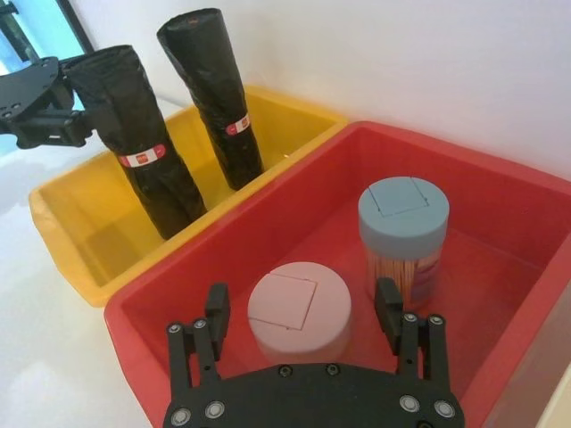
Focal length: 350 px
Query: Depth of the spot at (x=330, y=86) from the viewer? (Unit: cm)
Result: 30.7cm.
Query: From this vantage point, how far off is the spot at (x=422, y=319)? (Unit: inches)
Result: 5.8in.
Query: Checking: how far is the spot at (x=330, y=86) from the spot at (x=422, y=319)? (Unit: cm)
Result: 22.5cm.
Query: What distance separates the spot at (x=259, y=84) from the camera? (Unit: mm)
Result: 375mm.
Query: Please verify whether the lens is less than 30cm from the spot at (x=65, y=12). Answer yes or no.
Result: No.
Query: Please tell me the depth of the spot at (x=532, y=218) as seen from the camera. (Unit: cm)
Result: 21.2cm.
